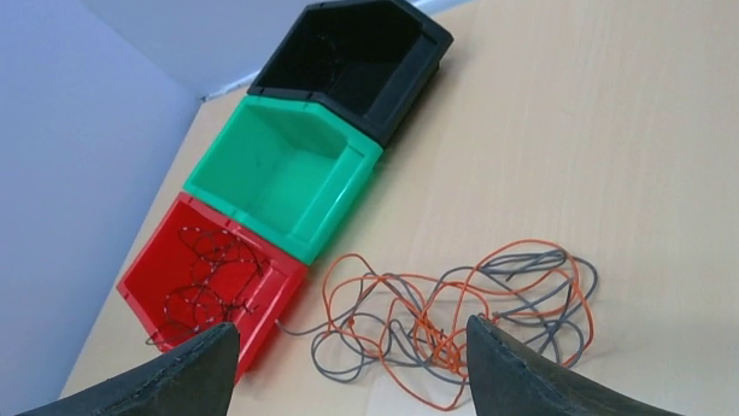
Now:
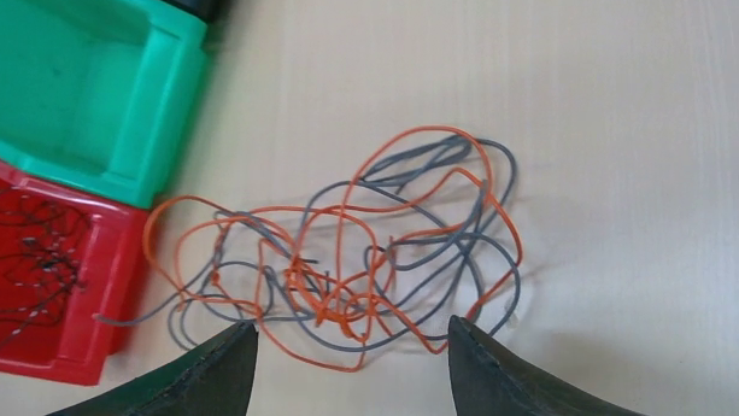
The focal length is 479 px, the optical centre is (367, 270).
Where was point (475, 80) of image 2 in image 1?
[575, 216]
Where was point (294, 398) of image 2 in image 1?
out of view
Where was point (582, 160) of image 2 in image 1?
[648, 280]
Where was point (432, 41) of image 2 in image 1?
[547, 186]
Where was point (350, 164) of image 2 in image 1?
[473, 258]
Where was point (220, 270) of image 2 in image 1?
[355, 317]
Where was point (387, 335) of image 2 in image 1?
hidden
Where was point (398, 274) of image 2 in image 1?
hidden
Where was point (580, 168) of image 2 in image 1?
[646, 285]
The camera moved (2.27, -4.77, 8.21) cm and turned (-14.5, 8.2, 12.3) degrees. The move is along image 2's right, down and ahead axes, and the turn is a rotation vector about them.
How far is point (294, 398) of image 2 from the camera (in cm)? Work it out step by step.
Match in image 1: out of view, so can't triangulate
Depth ≈ 25.1 cm
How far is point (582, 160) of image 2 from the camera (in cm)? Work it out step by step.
Match in image 1: (648, 280)
Lens distortion: small
Without the rotation = (648, 280) rotated by (14.5, -8.2, -12.3) degrees = (555, 109)
Disparity in y = 109 − 160 = -51 px
Pixels from centre = 109 − 270 = -161 px
Depth = (focal length × move down − pixels from centre × move ahead) ÷ disparity = (479 × (-4.77) − (-161) × 8.21) ÷ (-51) = (-2284.83 − (-1321.81)) ÷ (-51) = -963.02 ÷ (-51) = 18.9 cm
